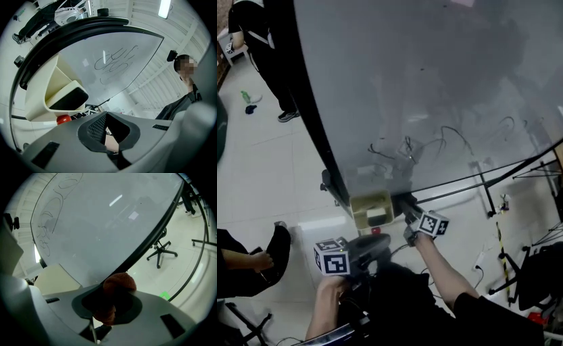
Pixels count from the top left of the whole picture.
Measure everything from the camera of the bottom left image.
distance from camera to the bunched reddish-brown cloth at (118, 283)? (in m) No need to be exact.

I'd say 0.09 m.

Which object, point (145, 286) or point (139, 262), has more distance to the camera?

Point (139, 262), I'd say.

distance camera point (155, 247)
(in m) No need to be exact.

The depth is 1.01 m.

